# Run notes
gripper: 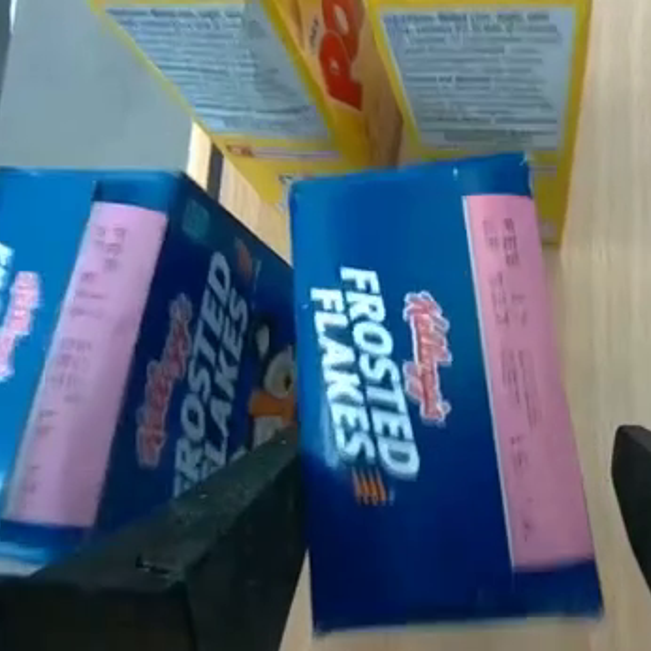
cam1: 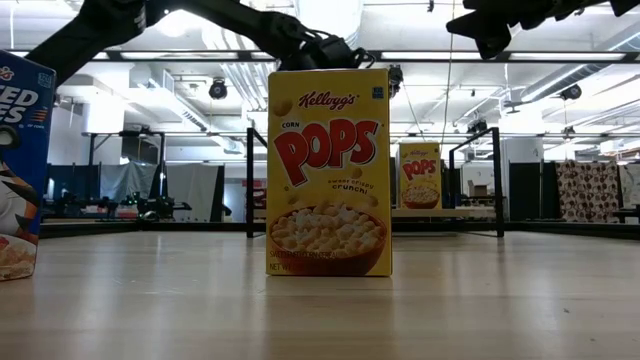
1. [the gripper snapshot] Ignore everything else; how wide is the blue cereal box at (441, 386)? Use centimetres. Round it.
4
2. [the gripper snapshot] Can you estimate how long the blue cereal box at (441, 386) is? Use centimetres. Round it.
7
